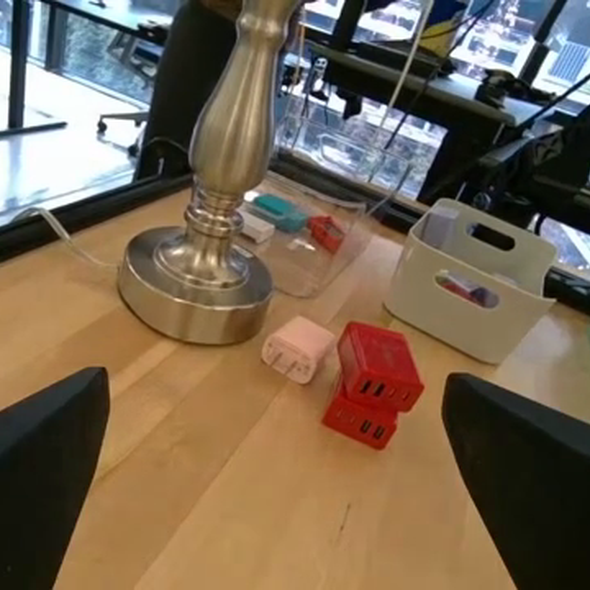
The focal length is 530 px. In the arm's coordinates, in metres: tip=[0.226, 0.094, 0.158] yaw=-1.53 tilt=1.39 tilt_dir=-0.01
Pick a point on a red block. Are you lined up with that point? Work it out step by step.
Red block: at (385, 385)
Where the gripper would land if lowered straight down: below the image
Offset right in the image ≈ 0.132 m
Offset up in the image ≈ 0.183 m
Image right, in the arm's axes = (cos(yaw), sin(yaw)) = (cos(-1.53), sin(-1.53)) = (0.041, -0.999)
Image up, in the arm's axes = (-sin(yaw), cos(yaw)) = (0.999, 0.041)
Move = offset right × image right + offset up × image up = 0.132 × (0.041, -0.999) + 0.183 × (0.999, 0.041) = (0.188, -0.124) m
Goal = tip + move = (0.226, 0.094) + (0.188, -0.124) = (0.414, -0.030) m
Distance to move = √(0.188² + (-0.124)²) = 0.225 m
Lined up (within 0.02 m)? 0.225 ≥ 0.02, so no
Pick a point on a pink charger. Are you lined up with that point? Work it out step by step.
Pink charger: at (297, 346)
Where the gripper would land if lowered straight down: below the image
Offset right in the image ≈ 0.086 m
Offset up in the image ≈ 0.238 m
Image right, in the arm's axes = (cos(yaw), sin(yaw)) = (cos(-1.53), sin(-1.53)) = (0.041, -0.999)
Image up, in the arm's axes = (-sin(yaw), cos(yaw)) = (0.999, 0.041)
Move = offset right × image right + offset up × image up = 0.086 × (0.041, -0.999) + 0.238 × (0.999, 0.041) = (0.241, -0.076) m
Goal = tip + move = (0.226, 0.094) + (0.241, -0.076) = (0.467, 0.018) m
Distance to move = √(0.241² + (-0.076)²) = 0.253 m
Lined up (within 0.02 m)? 0.253 ≥ 0.02, so no
